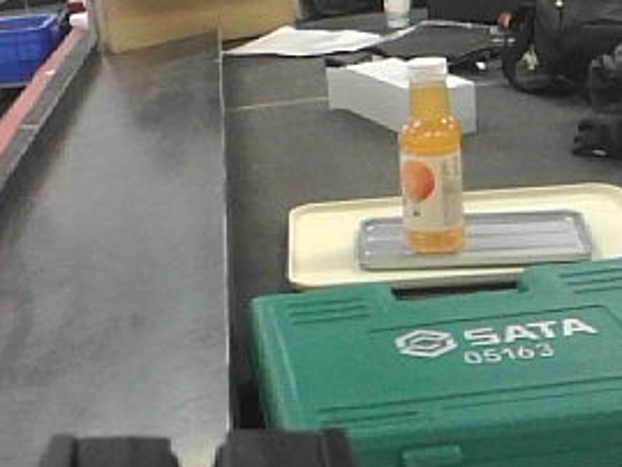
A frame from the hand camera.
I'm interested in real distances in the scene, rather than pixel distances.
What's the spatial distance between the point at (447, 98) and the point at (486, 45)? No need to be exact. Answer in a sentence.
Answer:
A string stretched from the point at (447, 98) to the point at (486, 45) would measure 1.1 meters.
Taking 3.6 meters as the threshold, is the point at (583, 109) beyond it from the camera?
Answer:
No
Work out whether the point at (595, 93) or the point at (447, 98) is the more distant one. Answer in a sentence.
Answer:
Ranking the point at (595, 93) and the point at (447, 98) by depth, the farther comes out as the point at (595, 93).
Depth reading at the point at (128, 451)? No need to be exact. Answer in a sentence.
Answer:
Along the camera's viewing axis, the point at (128, 451) is 0.1 meters out.
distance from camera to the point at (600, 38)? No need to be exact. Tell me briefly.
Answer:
The point at (600, 38) is at a depth of 1.9 meters.
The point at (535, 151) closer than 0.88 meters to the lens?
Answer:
No
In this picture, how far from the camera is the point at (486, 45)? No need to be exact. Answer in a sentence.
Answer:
The camera is separated from the point at (486, 45) by 2.3 meters.
